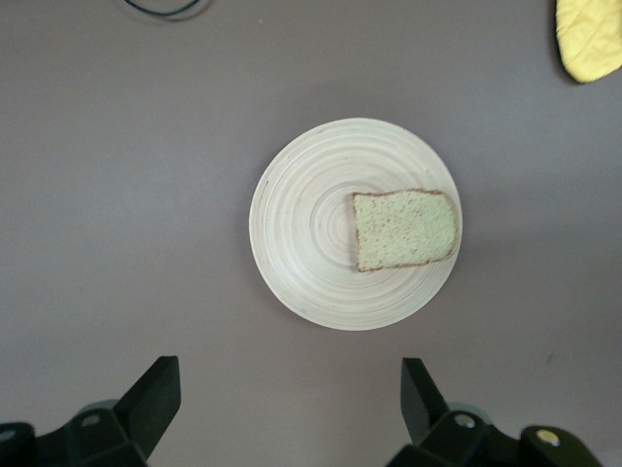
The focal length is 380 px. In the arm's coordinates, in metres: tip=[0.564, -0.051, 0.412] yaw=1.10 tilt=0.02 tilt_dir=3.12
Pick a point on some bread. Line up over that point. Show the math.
Bread: pixel (406, 228)
Spot straight below the gripper: (309, 259)
Gap right in the image ≈ 0.140 m
Gap up in the image ≈ 0.045 m
Image right, in the arm's axes = (cos(yaw), sin(yaw)) = (cos(1.10), sin(1.10)) = (0.454, 0.891)
Image up, in the arm's axes = (-sin(yaw), cos(yaw)) = (-0.891, 0.454)
Move = gap right * image right + gap up * image up = 0.140 * (0.454, 0.891) + 0.045 * (-0.891, 0.454) = (0.023, 0.145) m
Target = tip + move = (0.564, -0.051) + (0.023, 0.145) = (0.587, 0.094) m
Length of the move = sqrt(0.023^2 + 0.145^2) = 0.147 m
Lined up already (within 0.02 m)? 0.147 >= 0.02, so no
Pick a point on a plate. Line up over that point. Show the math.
Plate: pixel (301, 219)
Spot straight below the gripper: (309, 259)
Gap right in the image ≈ -0.010 m
Gap up in the image ≈ 0.060 m
Image right, in the arm's axes = (cos(yaw), sin(yaw)) = (cos(1.10), sin(1.10)) = (0.454, 0.891)
Image up, in the arm's axes = (-sin(yaw), cos(yaw)) = (-0.891, 0.454)
Move = gap right * image right + gap up * image up = -0.010 * (0.454, 0.891) + 0.060 * (-0.891, 0.454) = (-0.058, 0.018) m
Target = tip + move = (0.564, -0.051) + (-0.058, 0.018) = (0.506, -0.033) m
Length of the move = sqrt((-0.058)^2 + 0.018^2) = 0.061 m
Lined up already (within 0.02 m)? 0.061 >= 0.02, so no
